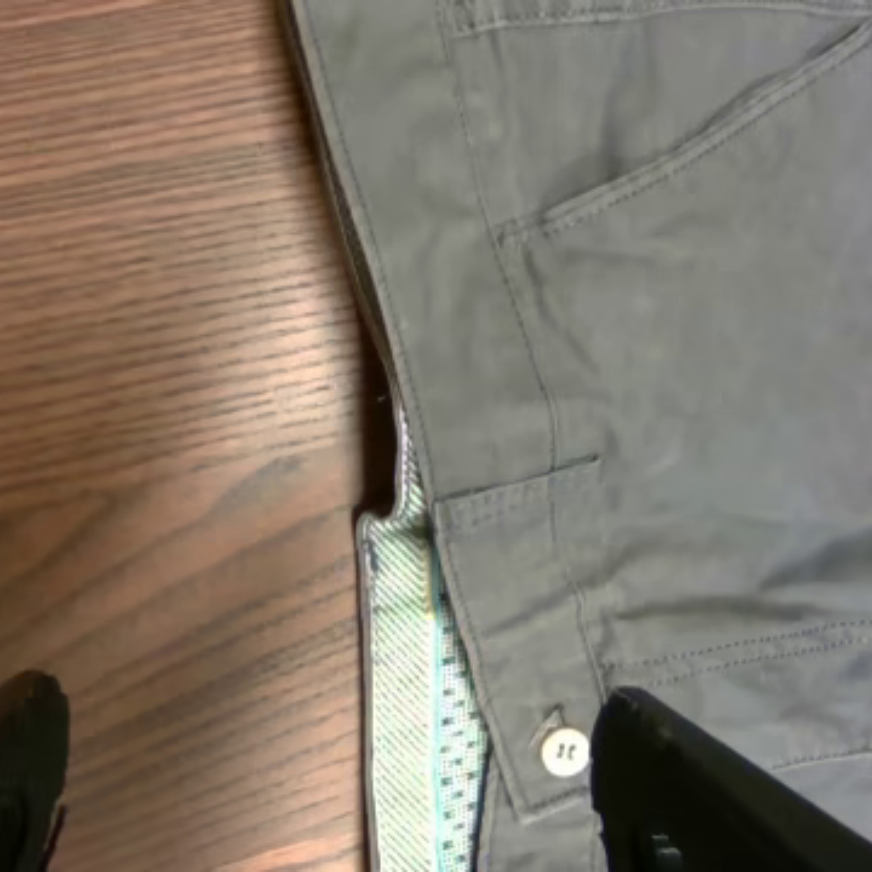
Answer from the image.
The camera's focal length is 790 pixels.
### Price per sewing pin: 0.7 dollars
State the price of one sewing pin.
One sewing pin costs 0.7 dollars.

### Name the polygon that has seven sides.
A heptagon.

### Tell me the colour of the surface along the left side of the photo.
The surface on the left is brown.

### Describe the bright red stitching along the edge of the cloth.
The stitching is grey, not red.

### Which way and how far, on each of its three axes, should the hand travel to reach the pale button at (558, 752)?
Right by 2.8 inches; down by 5.1 inches; forward by 4.4 inches

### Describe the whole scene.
A piece of stitched fabric, which looks like a garment, lies on a surface with a wood grain. Part of a patterned inner layer shows along its open edge, and dark gripper fingers reach in from the lower corners.

